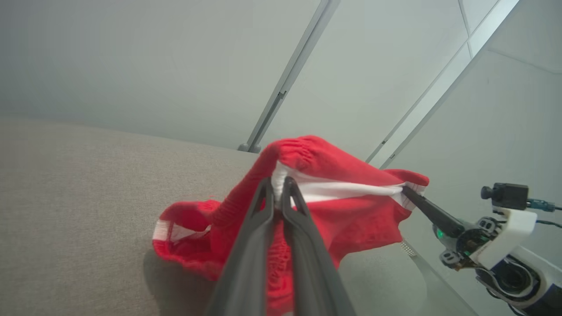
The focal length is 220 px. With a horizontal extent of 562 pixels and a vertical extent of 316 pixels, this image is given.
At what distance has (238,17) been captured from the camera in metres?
0.595

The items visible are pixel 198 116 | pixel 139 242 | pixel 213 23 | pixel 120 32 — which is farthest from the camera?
pixel 198 116

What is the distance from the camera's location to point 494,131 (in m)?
0.978

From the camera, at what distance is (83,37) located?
45.1 centimetres

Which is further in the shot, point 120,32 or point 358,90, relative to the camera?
point 358,90

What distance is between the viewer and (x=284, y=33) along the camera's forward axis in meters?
0.695

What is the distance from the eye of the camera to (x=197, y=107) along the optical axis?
697 millimetres

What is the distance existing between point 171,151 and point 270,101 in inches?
20.16

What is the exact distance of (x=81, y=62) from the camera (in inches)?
18.74

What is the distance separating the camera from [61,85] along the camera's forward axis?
481 millimetres

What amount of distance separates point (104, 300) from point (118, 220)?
90 millimetres

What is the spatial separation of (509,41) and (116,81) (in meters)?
1.595

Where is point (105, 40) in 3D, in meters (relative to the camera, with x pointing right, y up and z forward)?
(-0.405, 0.293, 0.475)

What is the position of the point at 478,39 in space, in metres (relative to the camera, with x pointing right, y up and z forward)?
(1.028, 0.667, 1.068)

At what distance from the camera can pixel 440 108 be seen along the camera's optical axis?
1.144 metres

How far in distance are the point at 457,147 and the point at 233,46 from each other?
1164 mm
